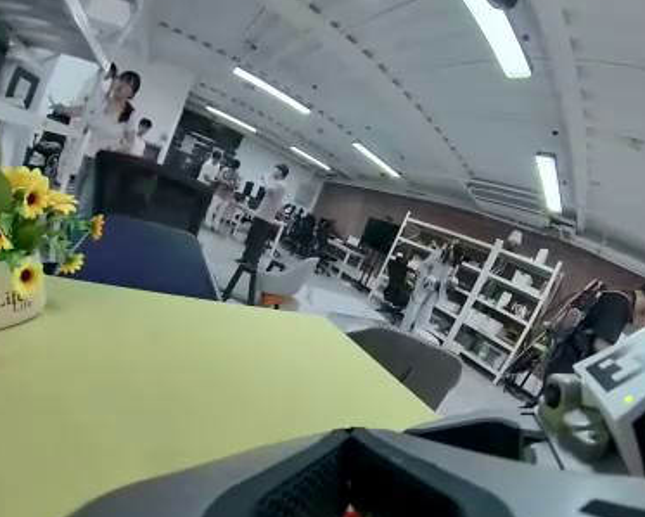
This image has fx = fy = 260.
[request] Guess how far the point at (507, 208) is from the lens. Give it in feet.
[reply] approx. 12.3 feet
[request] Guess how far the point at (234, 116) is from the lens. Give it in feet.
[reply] approx. 16.6 feet
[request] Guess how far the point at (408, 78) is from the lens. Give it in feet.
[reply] approx. 8.6 feet
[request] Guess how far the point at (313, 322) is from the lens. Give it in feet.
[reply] approx. 2.0 feet
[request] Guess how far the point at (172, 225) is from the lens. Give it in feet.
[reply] approx. 3.4 feet
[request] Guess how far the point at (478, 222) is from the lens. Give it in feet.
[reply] approx. 14.0 feet
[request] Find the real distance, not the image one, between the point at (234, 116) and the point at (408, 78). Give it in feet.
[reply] approx. 12.3 feet
